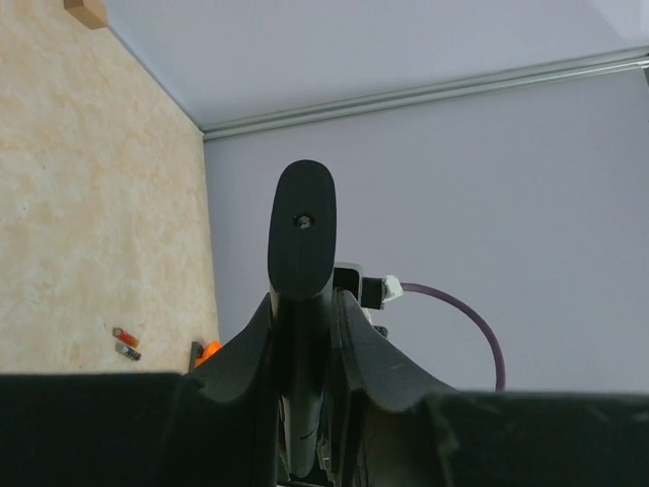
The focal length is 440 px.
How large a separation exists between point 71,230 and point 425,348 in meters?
0.657

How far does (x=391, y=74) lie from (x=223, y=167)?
40.8 cm

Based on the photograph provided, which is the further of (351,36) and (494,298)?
(494,298)

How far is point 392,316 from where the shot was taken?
87.8 cm

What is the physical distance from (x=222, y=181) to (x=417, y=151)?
1.401 ft

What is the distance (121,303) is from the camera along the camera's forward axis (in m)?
0.522

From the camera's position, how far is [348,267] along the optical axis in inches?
12.98

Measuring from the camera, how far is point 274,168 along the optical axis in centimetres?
95.9

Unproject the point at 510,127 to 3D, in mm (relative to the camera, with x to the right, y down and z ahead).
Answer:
(388, -243, 924)

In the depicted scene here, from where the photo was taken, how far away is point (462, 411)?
0.038 m

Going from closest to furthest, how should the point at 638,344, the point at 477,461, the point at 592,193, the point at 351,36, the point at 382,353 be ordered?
the point at 477,461 < the point at 382,353 < the point at 351,36 < the point at 638,344 < the point at 592,193

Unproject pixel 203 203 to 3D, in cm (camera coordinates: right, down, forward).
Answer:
(-24.3, -8.0, 86.9)

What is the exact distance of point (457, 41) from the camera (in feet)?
2.592

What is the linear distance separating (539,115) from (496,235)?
0.904 ft

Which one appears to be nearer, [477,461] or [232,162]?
[477,461]

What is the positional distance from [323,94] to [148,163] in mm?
412

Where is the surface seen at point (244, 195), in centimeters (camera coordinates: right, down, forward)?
(-17.5, -10.5, 95.5)

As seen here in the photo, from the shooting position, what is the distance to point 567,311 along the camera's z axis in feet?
2.787

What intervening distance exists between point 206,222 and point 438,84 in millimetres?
565

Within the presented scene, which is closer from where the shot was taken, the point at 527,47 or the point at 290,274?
the point at 290,274

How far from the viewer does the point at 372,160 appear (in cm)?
93.9

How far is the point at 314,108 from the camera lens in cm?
94.9

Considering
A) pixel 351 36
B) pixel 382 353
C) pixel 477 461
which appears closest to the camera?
pixel 477 461
